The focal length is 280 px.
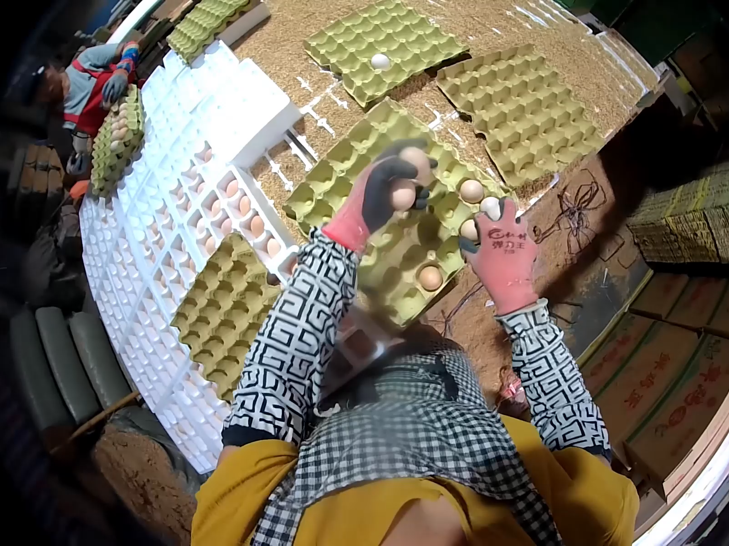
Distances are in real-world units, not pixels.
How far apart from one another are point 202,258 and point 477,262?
513 millimetres

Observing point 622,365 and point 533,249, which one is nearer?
point 533,249

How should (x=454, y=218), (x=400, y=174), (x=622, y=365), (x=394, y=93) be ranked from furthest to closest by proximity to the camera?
1. (x=622, y=365)
2. (x=394, y=93)
3. (x=454, y=218)
4. (x=400, y=174)

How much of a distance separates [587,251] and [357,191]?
4.672 feet

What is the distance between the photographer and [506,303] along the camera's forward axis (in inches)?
12.32

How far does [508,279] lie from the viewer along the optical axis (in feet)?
1.021

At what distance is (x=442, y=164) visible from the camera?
16.86 inches

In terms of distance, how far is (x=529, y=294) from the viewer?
12.02 inches

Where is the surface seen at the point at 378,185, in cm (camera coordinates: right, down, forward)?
(1.5, -10.0, 30.7)

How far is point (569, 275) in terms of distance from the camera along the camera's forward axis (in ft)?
3.780

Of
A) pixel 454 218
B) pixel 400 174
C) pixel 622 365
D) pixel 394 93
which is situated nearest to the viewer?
pixel 400 174

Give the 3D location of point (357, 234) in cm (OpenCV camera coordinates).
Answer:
(-0.9, -4.5, 32.9)

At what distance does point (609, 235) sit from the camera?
1.087 m

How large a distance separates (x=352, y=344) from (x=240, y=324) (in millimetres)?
209

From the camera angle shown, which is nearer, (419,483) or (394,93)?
(419,483)

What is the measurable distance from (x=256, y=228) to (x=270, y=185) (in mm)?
109

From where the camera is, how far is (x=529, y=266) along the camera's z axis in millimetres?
318

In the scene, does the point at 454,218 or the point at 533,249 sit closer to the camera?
the point at 533,249

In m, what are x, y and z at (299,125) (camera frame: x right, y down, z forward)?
(-0.148, -0.321, 0.536)

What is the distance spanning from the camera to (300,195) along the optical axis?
1.527 feet

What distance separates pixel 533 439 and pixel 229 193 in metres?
0.645

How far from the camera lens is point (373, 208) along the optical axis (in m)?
0.323

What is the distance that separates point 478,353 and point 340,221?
1.187 meters
